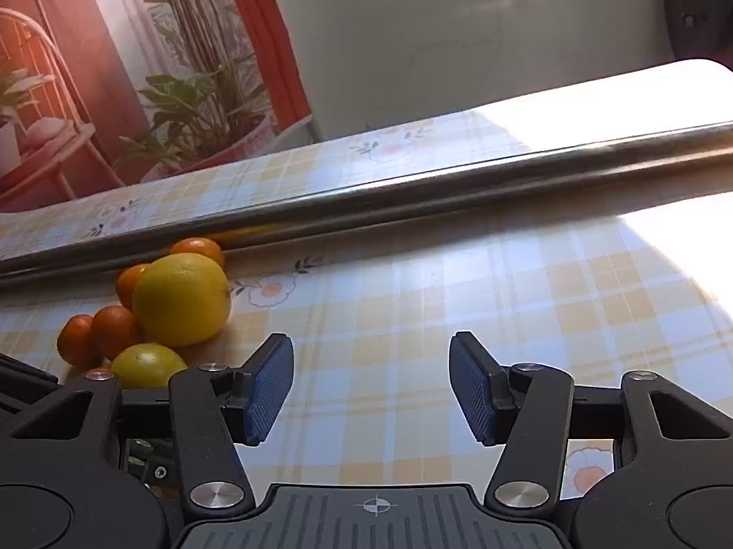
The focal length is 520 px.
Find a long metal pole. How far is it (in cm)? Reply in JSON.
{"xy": [449, 190], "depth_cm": 31.7}
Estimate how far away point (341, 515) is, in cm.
5.2
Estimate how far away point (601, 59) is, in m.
1.329
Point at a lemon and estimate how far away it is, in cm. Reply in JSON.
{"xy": [142, 365], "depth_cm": 23.1}
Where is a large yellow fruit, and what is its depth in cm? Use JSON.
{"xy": [180, 299], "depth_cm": 26.7}
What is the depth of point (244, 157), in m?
1.157
